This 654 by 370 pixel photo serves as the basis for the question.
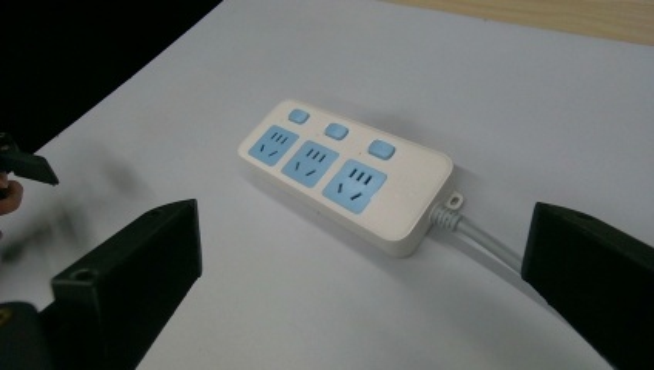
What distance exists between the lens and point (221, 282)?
25.1cm

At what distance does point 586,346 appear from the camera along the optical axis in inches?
6.36

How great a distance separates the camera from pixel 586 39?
0.26 meters

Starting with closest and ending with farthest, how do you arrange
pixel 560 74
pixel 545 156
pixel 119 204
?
pixel 545 156 < pixel 560 74 < pixel 119 204

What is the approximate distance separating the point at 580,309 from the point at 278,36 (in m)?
0.41

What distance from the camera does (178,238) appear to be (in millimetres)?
81

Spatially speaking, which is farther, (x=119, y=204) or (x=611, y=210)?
(x=119, y=204)

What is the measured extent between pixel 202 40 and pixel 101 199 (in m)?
0.26

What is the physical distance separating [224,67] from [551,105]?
1.153 feet

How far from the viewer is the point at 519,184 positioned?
215 mm

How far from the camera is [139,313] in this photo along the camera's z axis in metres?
0.07

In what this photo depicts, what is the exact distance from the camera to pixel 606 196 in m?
0.19

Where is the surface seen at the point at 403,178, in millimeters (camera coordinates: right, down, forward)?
(49, -5, 212)

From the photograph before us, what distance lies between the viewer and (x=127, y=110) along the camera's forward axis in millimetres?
440

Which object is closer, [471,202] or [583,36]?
[471,202]

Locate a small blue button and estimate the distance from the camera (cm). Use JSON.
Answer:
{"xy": [337, 130], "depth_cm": 25.2}

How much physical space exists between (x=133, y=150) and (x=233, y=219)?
193mm

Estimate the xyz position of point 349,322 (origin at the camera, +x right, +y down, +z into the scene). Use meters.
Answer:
(0.015, 0.084, 0.205)
